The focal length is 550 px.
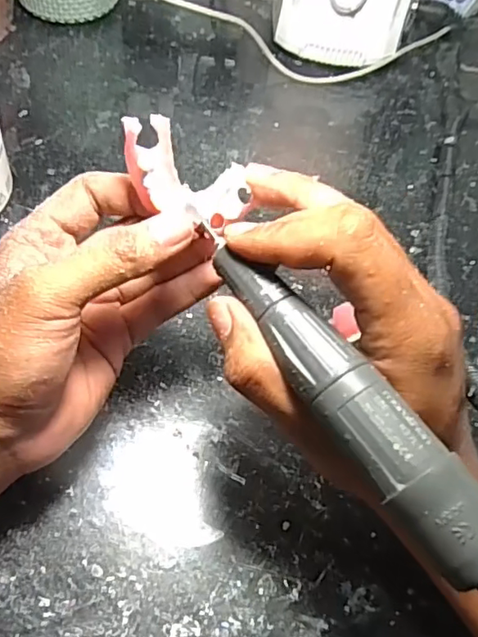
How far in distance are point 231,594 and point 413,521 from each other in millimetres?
116

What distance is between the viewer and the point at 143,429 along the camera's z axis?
0.943 ft

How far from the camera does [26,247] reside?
0.23m

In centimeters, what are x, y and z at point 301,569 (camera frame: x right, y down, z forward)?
(3.0, 12.1, 25.8)

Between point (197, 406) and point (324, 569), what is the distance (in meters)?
0.10

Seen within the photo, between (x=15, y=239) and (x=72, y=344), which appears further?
(x=15, y=239)

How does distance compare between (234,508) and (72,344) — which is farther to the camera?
(234,508)

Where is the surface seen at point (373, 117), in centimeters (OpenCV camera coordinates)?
(10.3, -15.3, 46.8)

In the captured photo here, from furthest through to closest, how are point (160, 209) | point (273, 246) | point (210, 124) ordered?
point (210, 124)
point (160, 209)
point (273, 246)

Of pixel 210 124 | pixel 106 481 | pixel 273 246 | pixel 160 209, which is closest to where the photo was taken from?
pixel 273 246

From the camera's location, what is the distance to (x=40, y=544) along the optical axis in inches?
9.66

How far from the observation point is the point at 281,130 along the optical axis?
1.460 feet

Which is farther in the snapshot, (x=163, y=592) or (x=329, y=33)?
(x=329, y=33)

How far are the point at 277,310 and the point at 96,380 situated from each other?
0.10 meters

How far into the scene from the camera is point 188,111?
17.38 inches

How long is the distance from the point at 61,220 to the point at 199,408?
12.1cm

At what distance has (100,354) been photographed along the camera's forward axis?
252mm

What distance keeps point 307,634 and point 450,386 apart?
132 millimetres

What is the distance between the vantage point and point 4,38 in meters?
0.46

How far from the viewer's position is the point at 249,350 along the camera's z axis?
0.666ft

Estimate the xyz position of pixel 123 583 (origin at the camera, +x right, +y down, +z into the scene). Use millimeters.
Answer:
(-54, 123, 241)

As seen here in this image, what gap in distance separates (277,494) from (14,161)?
283 mm

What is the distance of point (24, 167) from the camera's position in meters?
0.39
